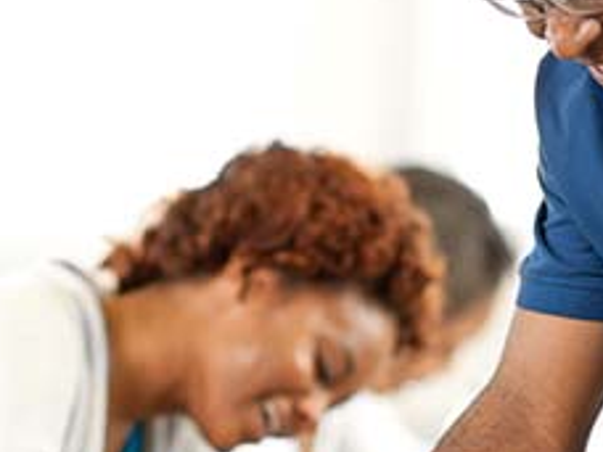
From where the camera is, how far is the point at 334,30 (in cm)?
664

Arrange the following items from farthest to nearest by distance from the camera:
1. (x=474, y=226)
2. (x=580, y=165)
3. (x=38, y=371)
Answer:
(x=474, y=226) → (x=38, y=371) → (x=580, y=165)

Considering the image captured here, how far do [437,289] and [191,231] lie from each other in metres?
0.35

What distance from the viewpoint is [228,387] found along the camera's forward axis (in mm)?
3262

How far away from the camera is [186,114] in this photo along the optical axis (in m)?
6.64

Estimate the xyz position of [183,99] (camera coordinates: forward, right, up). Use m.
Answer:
(6.65, -0.30, 0.33)

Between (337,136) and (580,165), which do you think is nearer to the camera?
(580,165)

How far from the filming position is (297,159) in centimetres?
334

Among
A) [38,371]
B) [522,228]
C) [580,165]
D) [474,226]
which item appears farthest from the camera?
[522,228]

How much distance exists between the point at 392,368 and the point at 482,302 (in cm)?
103

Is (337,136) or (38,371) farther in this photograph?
(337,136)

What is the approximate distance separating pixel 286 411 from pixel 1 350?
18.8 inches

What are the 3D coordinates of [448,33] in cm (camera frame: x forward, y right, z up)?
(657, 37, 49)

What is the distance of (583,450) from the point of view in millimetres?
2196

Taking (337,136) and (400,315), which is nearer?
(400,315)

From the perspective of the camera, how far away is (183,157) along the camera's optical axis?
6621 millimetres

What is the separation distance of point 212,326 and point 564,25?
1490mm

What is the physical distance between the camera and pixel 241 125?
6664 millimetres

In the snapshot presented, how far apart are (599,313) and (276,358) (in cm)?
113

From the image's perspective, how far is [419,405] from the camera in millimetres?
6315

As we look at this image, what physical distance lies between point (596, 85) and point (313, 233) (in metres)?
1.21

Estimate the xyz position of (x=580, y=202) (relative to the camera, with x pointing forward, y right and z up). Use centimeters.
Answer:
(213, 23, 2)

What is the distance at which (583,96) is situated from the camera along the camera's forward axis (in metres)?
2.11
